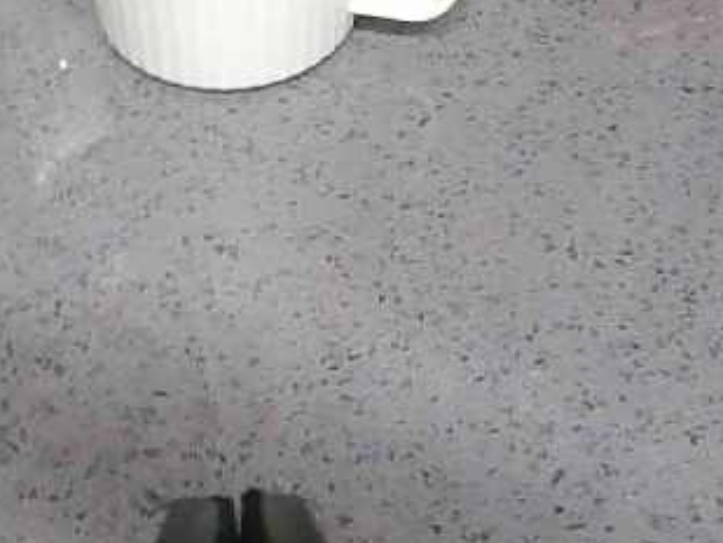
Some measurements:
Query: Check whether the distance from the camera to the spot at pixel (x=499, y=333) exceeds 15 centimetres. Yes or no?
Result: yes
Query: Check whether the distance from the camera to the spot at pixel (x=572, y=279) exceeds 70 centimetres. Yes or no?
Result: no
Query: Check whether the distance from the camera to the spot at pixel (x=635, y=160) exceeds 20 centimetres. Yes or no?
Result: yes
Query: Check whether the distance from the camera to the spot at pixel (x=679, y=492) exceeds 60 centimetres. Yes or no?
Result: no
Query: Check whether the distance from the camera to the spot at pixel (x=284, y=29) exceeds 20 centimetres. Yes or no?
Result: yes
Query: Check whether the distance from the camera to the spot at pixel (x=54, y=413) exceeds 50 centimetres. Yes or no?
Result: no
